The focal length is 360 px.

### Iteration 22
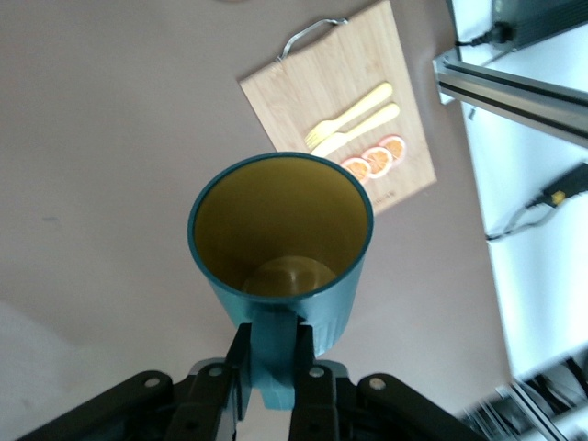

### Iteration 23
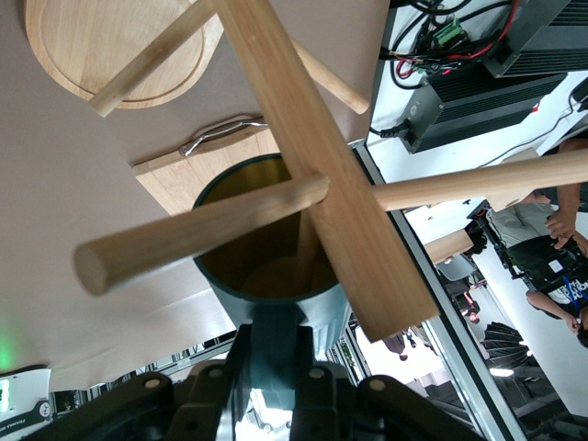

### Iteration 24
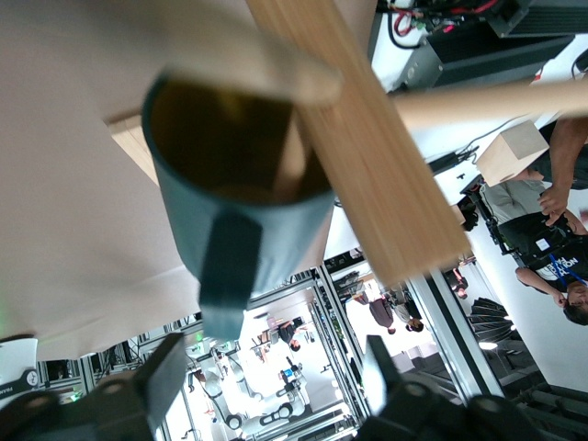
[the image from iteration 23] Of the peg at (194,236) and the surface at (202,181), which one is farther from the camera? The surface at (202,181)
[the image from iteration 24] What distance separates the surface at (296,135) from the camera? 11.1 cm
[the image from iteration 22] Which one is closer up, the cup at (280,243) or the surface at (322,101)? The cup at (280,243)
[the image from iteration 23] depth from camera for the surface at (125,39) 28.2 cm
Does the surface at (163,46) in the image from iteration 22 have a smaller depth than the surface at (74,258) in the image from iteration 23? No
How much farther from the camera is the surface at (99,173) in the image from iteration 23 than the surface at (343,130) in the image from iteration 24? 32.5 cm
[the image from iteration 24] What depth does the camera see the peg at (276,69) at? 9.3 cm
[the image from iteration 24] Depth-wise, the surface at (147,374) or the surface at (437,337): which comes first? The surface at (147,374)
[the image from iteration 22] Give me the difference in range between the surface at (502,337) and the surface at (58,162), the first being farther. 59.2 cm
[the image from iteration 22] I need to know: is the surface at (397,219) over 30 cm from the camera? Yes
